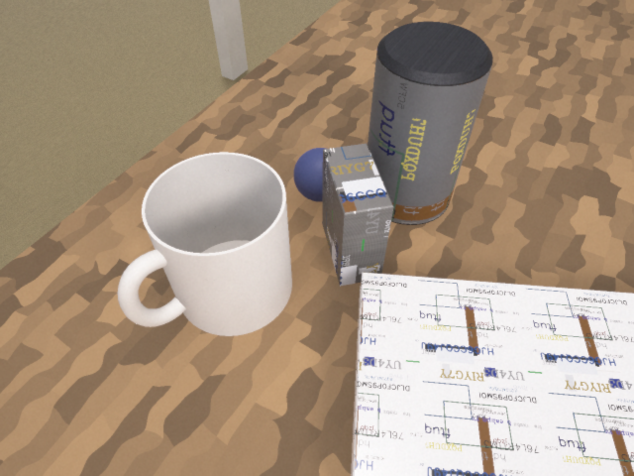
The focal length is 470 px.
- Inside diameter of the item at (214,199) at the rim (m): 0.072 m
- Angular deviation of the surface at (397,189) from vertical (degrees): 0°
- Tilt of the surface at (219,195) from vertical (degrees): 0°
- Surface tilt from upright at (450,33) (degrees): 90°
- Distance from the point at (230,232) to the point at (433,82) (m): 0.163 m
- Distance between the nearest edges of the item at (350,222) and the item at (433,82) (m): 0.010 m
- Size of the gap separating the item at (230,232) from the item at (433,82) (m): 0.076 m
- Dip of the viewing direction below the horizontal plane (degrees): 51°
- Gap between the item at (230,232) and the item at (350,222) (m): 0.030 m
